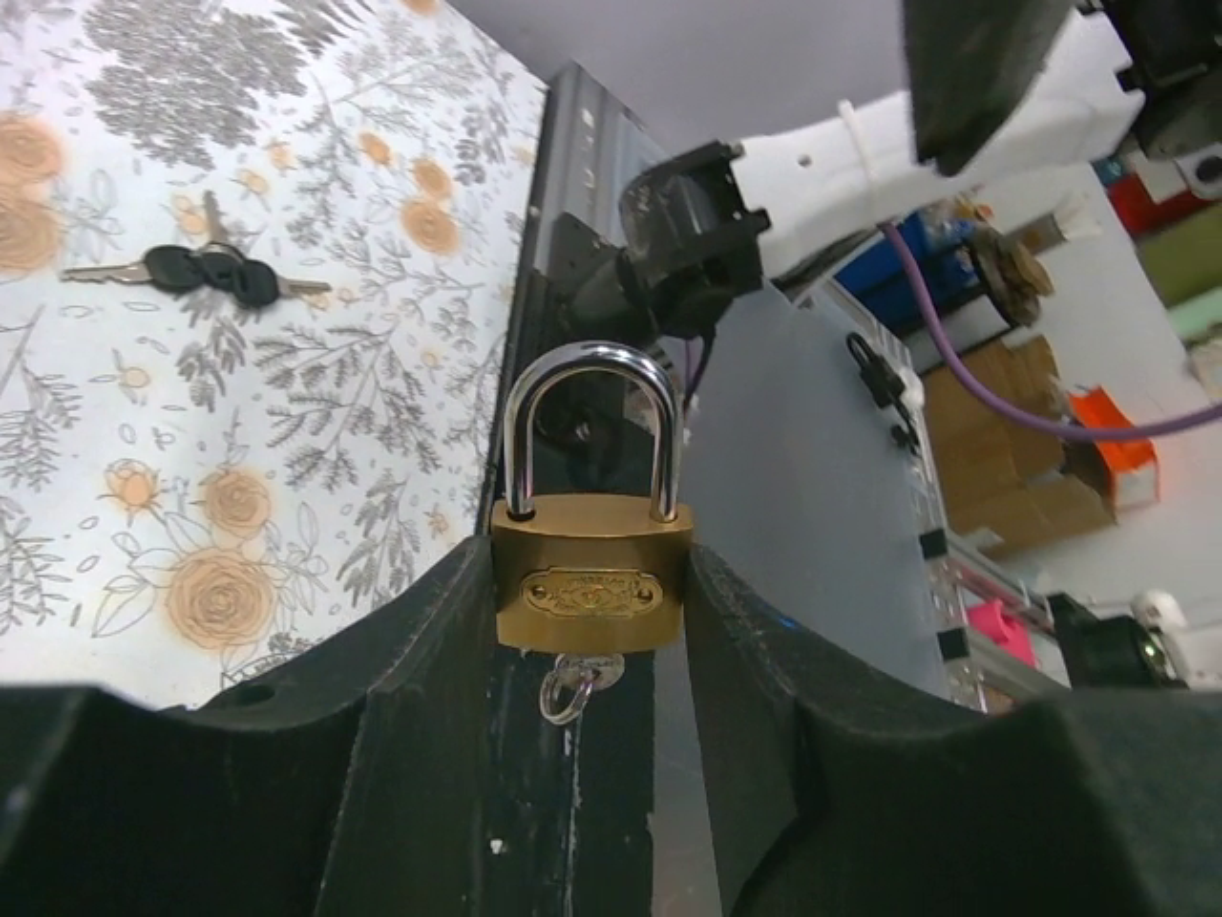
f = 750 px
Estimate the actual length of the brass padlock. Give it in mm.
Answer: It's 60mm long.
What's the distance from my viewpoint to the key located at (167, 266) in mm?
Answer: Roughly 326mm.
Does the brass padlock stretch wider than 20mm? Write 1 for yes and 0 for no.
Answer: 1
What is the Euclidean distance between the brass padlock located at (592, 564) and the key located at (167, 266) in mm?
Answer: About 286mm.
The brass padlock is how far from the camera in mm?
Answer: It's 138mm away.
